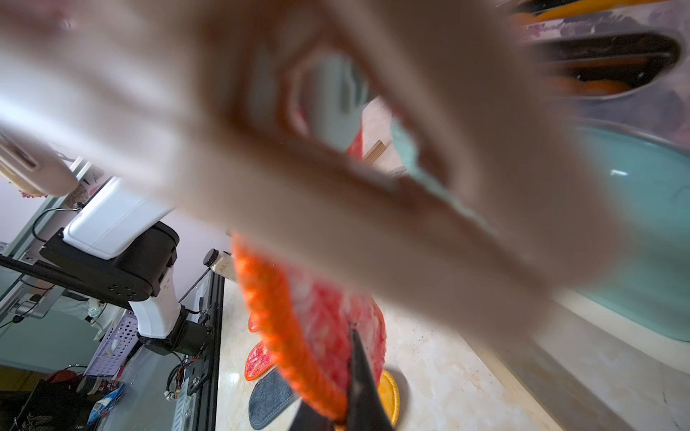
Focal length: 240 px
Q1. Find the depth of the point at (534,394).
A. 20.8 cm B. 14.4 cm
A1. A

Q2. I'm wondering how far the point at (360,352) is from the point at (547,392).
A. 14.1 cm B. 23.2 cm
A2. B

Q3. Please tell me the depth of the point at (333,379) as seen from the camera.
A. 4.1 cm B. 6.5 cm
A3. B

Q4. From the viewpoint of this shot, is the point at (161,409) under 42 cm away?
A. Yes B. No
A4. B

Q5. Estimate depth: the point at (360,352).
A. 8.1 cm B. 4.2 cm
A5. A

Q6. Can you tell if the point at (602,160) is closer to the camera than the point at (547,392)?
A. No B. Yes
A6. B

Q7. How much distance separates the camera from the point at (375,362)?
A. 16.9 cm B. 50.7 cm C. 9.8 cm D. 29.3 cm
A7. C

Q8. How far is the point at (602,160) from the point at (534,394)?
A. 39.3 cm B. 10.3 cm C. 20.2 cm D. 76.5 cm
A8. C

